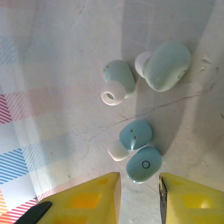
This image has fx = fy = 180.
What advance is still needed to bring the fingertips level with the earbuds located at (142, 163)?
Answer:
0.6 cm.
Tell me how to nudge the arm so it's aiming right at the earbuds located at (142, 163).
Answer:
Approximately 0.2 cm right and 0.7 cm up.
